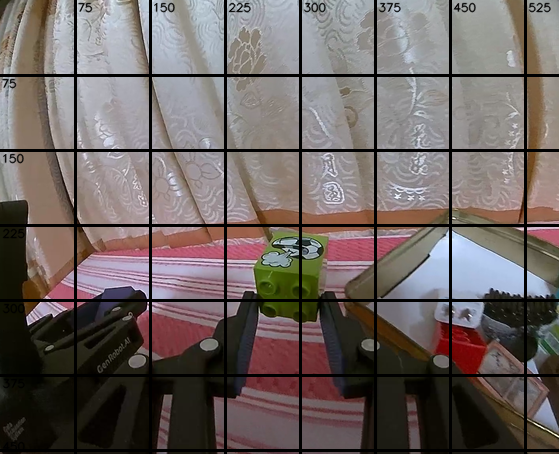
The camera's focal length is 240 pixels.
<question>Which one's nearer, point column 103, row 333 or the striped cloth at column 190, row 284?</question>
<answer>I'd say point column 103, row 333.</answer>
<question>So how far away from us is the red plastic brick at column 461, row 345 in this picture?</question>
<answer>The camera is 9.1 centimetres from the red plastic brick at column 461, row 345.</answer>
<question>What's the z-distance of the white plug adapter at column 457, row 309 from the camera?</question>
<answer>Maybe 12.9 centimetres.</answer>
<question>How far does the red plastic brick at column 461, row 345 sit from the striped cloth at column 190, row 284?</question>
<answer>My estimate is 30.5 centimetres.</answer>
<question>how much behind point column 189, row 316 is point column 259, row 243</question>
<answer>Estimated 12.3 centimetres.</answer>
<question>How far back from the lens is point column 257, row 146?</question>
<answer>32.5 centimetres.</answer>
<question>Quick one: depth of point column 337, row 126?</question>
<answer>Roughly 26.0 centimetres from the viewpoint.</answer>
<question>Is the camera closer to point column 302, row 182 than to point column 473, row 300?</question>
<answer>No</answer>
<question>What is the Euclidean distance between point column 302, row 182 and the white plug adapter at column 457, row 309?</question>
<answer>It comes to 23.8 centimetres.</answer>
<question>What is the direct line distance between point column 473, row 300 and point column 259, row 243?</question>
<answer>I'd say 29.6 centimetres.</answer>
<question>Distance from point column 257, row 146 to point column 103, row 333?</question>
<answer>About 29.1 centimetres, straight-line.</answer>
